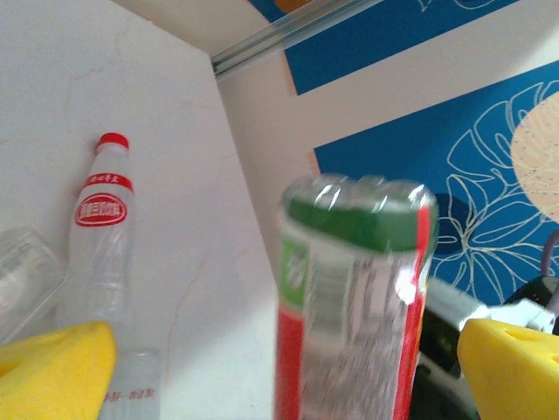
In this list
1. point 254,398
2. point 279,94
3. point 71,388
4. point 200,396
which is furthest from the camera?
point 279,94

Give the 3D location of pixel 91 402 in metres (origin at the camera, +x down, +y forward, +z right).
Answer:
(0.048, 0.084, -0.047)

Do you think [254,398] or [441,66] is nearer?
[254,398]

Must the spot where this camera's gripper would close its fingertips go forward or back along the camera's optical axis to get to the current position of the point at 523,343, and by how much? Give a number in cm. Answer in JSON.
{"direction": "back", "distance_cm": 1.9}

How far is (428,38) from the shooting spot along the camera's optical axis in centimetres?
59.6

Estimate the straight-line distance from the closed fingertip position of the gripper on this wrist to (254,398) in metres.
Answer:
0.472

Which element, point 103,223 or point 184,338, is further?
point 184,338

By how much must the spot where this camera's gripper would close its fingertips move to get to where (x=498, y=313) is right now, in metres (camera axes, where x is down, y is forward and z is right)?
(0.019, 0.083, 0.112)

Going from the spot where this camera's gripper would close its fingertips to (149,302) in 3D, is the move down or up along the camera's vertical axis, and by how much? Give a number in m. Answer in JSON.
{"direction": "down", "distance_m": 0.067}

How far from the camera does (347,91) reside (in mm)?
653

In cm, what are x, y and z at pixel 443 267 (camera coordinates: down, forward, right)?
(10.4, 61.6, 29.4)

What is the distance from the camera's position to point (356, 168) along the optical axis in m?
0.658

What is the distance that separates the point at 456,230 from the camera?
1.983 feet

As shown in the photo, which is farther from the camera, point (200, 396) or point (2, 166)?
point (200, 396)

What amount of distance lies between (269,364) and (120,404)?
0.344m

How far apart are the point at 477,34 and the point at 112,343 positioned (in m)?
0.690

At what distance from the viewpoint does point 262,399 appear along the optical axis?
51.5 cm

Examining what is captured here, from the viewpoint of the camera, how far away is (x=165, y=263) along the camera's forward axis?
416mm

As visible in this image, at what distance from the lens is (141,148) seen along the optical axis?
432 millimetres

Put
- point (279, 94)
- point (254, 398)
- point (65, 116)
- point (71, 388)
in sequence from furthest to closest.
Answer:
point (279, 94), point (254, 398), point (65, 116), point (71, 388)

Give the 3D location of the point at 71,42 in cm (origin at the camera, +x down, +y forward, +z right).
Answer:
(-18.5, 37.6, -23.1)

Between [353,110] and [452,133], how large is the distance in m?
0.179

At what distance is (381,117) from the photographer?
63.5 cm

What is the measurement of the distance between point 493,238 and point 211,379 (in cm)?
50.4

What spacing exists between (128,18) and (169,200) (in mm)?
265

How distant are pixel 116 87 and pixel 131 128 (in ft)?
0.169

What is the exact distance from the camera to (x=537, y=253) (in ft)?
1.837
